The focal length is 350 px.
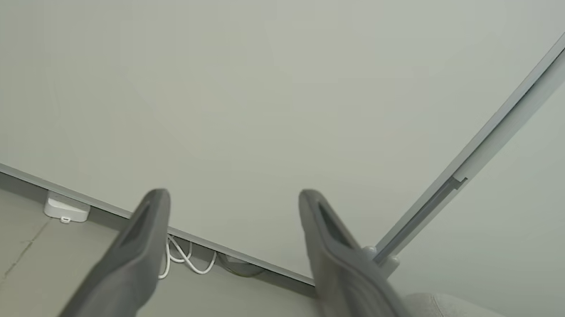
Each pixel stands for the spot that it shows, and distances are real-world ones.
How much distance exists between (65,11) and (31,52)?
0.337 ft

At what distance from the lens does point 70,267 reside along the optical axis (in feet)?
2.105

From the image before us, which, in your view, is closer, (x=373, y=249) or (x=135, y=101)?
(x=135, y=101)

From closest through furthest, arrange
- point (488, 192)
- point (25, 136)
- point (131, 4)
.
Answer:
point (131, 4) < point (25, 136) < point (488, 192)

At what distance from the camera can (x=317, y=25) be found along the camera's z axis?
0.641 metres

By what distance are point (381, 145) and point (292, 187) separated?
210 mm

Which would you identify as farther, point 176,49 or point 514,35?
point 514,35

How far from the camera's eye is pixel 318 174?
781 mm

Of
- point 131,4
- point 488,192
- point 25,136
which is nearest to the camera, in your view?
point 131,4

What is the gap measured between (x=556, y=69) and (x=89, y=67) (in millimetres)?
918

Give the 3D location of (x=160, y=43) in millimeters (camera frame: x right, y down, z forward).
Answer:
(-218, -207, 612)

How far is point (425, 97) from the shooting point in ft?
2.408

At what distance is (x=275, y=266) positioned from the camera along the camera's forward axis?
888mm

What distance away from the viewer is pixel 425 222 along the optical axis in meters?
0.885

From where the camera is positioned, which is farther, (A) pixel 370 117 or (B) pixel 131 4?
(A) pixel 370 117

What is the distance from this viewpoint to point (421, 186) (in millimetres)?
835

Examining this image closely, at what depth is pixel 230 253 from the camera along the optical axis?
0.850 m

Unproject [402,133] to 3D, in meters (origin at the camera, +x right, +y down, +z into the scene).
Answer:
(0.253, -0.051, 0.765)

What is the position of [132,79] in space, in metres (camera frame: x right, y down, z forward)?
(-0.279, -0.148, 0.630)

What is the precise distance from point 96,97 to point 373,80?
1.761 ft

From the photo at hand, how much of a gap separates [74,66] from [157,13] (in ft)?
0.606

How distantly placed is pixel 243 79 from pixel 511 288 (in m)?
0.981

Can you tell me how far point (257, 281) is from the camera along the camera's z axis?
36.09 inches
